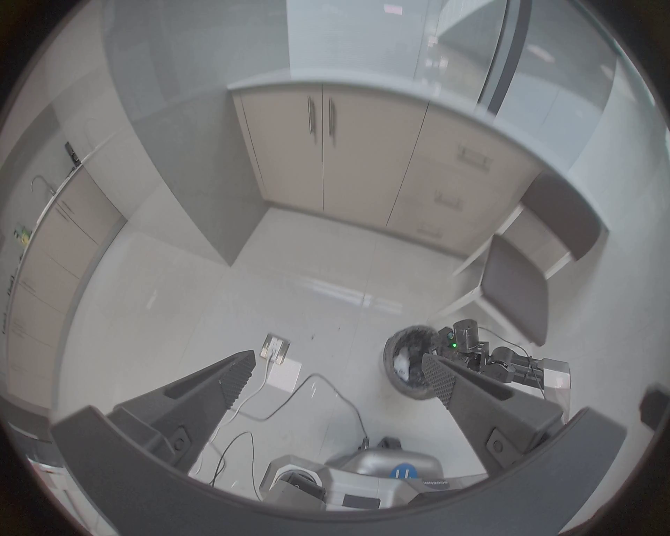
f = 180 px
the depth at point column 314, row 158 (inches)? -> 29.9
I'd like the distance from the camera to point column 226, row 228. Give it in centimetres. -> 84.3
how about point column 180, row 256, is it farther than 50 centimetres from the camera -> Yes
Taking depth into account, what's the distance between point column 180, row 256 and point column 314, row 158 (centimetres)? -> 106.0
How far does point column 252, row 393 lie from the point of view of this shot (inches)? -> 26.2
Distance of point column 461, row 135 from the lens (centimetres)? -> 46.9
